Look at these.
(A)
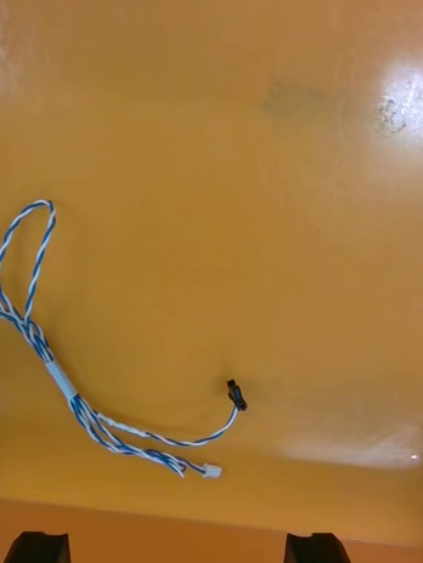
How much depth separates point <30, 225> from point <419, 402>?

3.4 cm

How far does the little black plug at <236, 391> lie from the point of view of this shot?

20.8 cm

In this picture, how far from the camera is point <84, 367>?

21.0 cm

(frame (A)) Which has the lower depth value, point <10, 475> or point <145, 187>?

Point <145, 187>

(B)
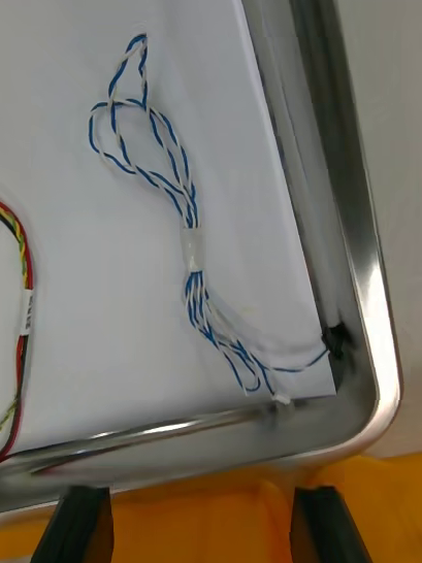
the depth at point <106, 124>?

15.5 cm

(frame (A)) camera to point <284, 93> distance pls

18.3 cm

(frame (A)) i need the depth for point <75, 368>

21.0 cm

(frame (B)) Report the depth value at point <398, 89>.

14.9 cm

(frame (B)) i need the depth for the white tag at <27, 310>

18.7 cm

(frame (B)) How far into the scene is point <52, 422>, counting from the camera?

21.6 cm

